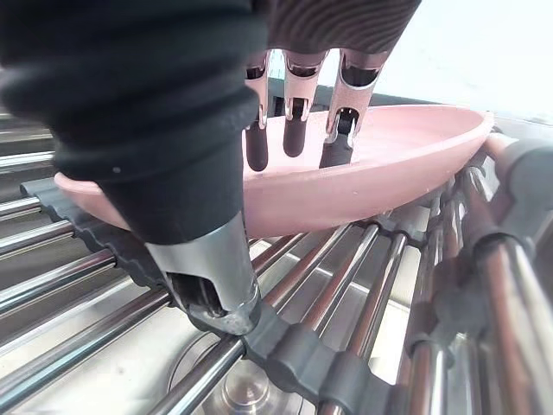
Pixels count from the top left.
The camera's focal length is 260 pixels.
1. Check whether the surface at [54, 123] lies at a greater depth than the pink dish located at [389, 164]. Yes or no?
No.
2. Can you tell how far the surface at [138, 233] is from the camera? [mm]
61 mm.
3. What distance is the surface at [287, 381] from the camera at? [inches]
3.1 in.
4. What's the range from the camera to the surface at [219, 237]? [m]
0.064 m.
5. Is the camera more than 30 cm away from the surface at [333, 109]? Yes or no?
No.
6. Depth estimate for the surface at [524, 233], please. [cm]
6.2 cm.
